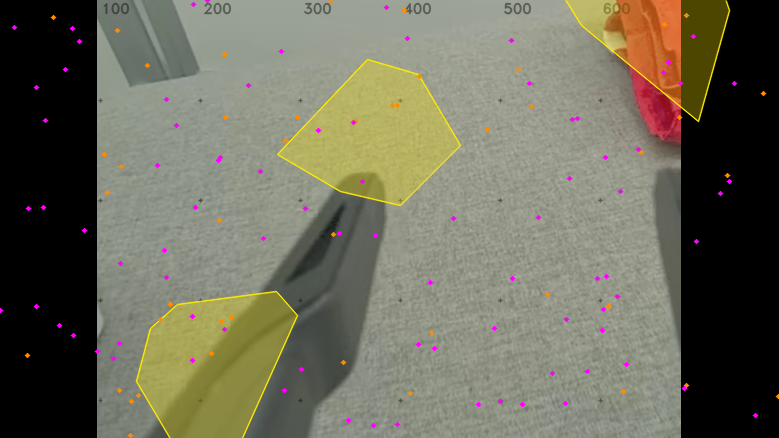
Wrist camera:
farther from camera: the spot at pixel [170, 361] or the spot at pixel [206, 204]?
the spot at pixel [206, 204]
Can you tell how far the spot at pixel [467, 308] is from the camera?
about 24.2 cm
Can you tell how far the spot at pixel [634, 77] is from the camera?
about 30.8 cm
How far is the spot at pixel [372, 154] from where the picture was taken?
about 32.6 cm
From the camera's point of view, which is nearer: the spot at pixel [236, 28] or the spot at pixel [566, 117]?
the spot at pixel [566, 117]
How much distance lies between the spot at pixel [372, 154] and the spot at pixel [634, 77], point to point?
about 13.1 cm
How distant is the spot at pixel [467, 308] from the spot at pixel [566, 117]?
about 12.7 cm
